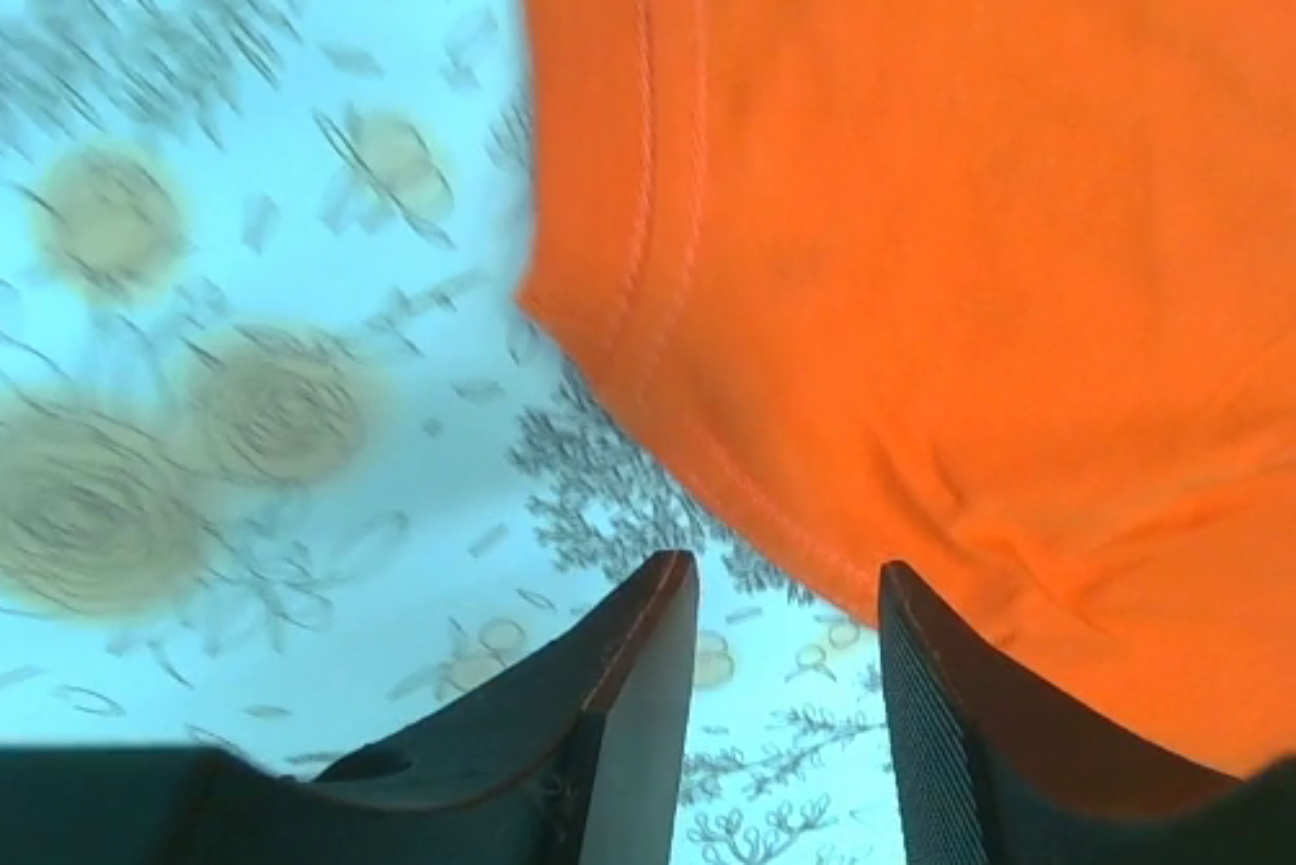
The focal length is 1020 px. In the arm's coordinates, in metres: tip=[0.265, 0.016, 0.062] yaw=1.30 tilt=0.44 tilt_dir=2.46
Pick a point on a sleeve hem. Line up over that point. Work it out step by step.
Sleeve hem: pixel (659, 318)
Going straight down, the gripper lands at: (736, 439)
Error right in the picture ≈ -0.013 m
Error up in the picture ≈ 0.024 m
Picture right, in the arm's axes = (cos(yaw), sin(yaw)) = (cos(1.30), sin(1.30)) = (0.267, 0.964)
Picture up, in the arm's axes = (-sin(yaw), cos(yaw)) = (-0.964, 0.267)
Move = error right × picture right + error up × picture up = -0.013 × (0.267, 0.964) + 0.024 × (-0.964, 0.267) = (-0.027, -0.006) m
Target = tip + move = (0.265, 0.016) + (-0.027, -0.006) = (0.238, 0.010) m
Length of the move = √((-0.027)² + (-0.006)²) = 0.028 m
Lined up already (within 0.02 m)? 0.028 ≥ 0.02, so no
